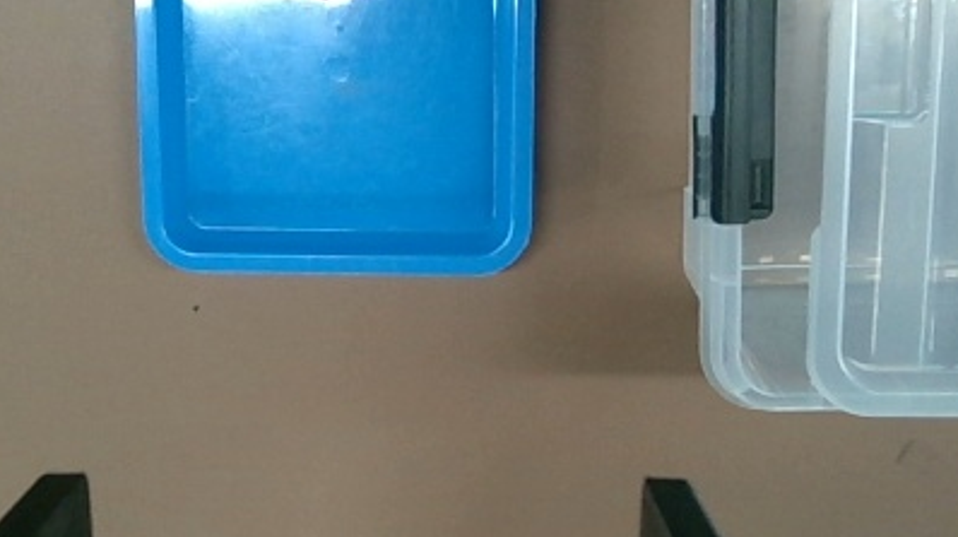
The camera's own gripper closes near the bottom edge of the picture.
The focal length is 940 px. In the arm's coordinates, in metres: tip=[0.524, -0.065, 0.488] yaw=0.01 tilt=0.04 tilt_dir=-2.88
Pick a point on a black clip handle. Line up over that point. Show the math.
Black clip handle: at (747, 39)
Spot straight below the gripper: (438, 201)
Offset right in the picture ≈ 0.156 m
Offset up in the picture ≈ 0.099 m
Picture right, in the arm's axes = (cos(yaw), sin(yaw)) = (cos(0.01), sin(0.01)) = (1.000, 0.010)
Picture up, in the arm's axes = (-sin(yaw), cos(yaw)) = (-0.010, 1.000)
Move = offset right × picture right + offset up × picture up = 0.156 × (1.000, 0.010) + 0.099 × (-0.010, 1.000) = (0.155, 0.101) m
Goal = tip + move = (0.524, -0.065) + (0.155, 0.101) = (0.679, 0.036) m
Length of the move = √(0.155² + 0.101²) = 0.185 m
Lined up before moving (within 0.02 m)? 0.185 ≥ 0.02, so no
